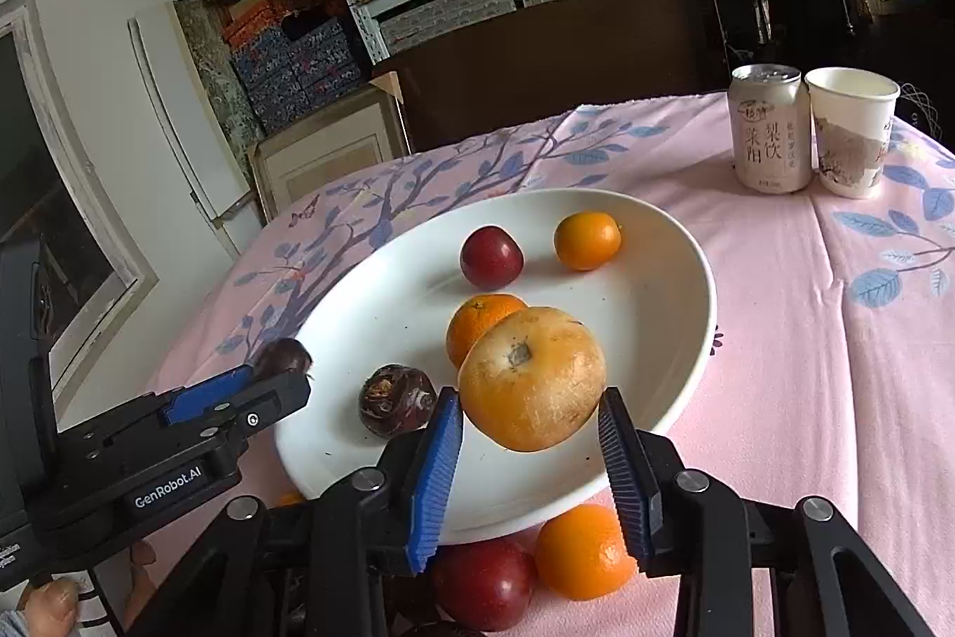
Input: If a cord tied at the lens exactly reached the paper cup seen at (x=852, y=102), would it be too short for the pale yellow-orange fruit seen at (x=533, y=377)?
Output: No.
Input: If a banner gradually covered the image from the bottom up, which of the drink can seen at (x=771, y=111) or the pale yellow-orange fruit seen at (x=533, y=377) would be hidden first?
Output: The pale yellow-orange fruit.
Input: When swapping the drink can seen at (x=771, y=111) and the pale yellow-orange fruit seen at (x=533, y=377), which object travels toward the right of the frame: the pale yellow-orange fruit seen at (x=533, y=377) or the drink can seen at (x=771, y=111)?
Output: The pale yellow-orange fruit.
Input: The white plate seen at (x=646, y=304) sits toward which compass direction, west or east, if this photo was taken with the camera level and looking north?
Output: East.
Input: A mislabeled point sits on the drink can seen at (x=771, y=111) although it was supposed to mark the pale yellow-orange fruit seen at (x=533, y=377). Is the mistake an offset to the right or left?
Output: Right.
